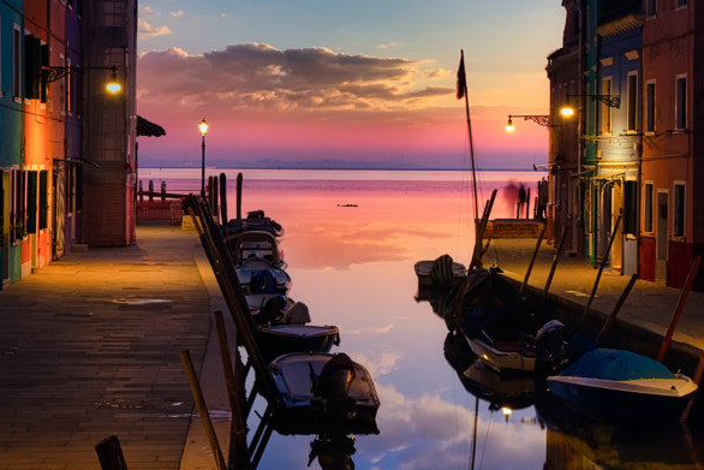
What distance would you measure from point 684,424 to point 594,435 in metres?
1.35

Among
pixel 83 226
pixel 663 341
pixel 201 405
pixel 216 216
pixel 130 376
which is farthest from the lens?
pixel 216 216

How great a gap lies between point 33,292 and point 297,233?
41.7 meters

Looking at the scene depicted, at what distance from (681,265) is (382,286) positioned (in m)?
14.0

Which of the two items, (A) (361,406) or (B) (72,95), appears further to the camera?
(B) (72,95)

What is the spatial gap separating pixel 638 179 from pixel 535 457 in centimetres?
1537

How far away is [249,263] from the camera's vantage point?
32.0m

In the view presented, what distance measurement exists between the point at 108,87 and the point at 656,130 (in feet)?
50.1

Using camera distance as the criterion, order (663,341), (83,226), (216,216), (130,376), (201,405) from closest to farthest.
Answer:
(201,405)
(130,376)
(663,341)
(83,226)
(216,216)

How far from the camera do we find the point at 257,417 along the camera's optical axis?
16883 mm

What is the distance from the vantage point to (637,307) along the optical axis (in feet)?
74.3

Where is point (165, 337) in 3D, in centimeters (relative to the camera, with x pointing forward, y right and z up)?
(1758, -306, -167)

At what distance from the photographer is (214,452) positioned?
375 inches

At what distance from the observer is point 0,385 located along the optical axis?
530 inches

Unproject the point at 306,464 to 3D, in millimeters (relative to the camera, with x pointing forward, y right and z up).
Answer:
(14430, -603, -3100)

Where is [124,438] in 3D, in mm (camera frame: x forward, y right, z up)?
(10932, -2305, -2058)

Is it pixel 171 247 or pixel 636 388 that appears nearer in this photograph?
pixel 636 388

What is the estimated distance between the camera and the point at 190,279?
26.8 meters

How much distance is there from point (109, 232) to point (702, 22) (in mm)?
21496

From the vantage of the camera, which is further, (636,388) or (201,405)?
(636,388)

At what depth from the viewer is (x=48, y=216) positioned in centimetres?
3007

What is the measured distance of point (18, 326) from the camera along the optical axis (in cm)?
1836

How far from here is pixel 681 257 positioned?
84.8 ft
